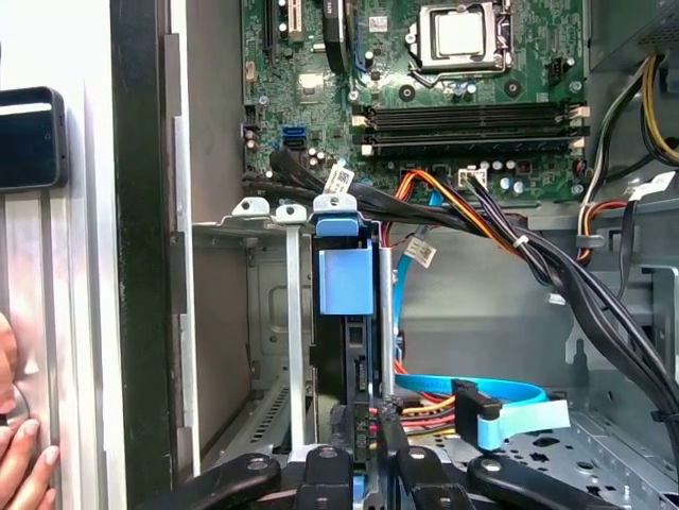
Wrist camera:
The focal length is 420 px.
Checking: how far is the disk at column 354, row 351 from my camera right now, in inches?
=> Around 6.8 inches.
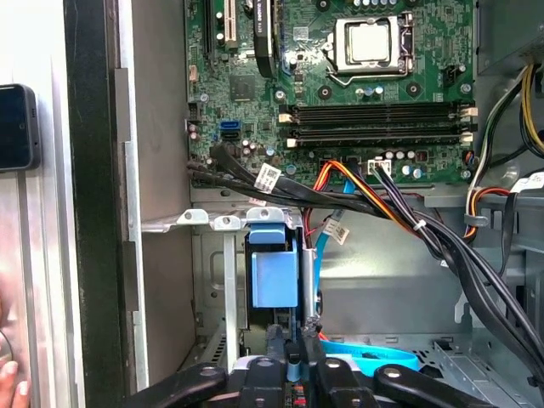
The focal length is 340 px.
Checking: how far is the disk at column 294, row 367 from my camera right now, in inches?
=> Around 5.2 inches.
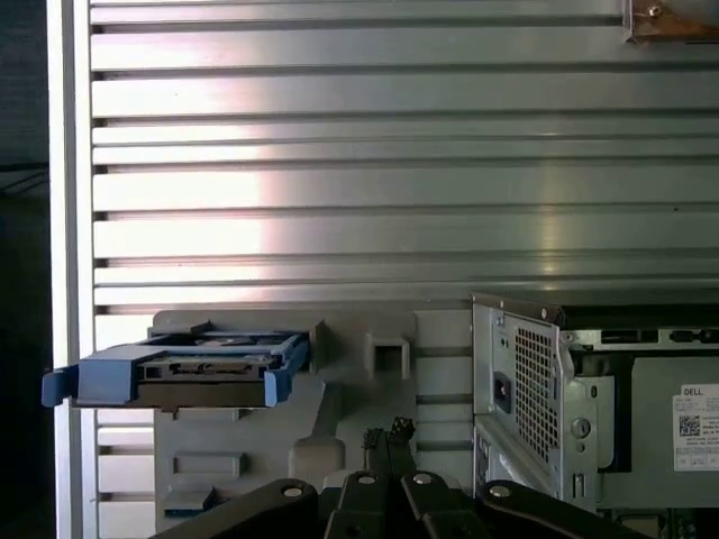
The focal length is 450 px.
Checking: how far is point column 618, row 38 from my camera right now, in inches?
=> Around 14.6 inches.
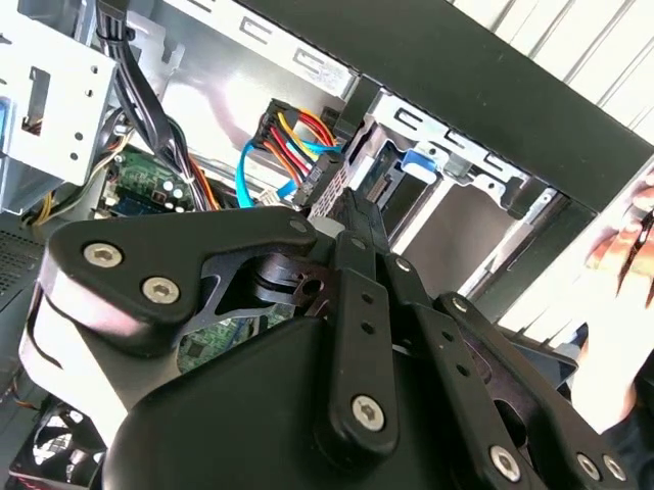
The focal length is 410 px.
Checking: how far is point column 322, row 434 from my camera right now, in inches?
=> Around 2.4 inches.
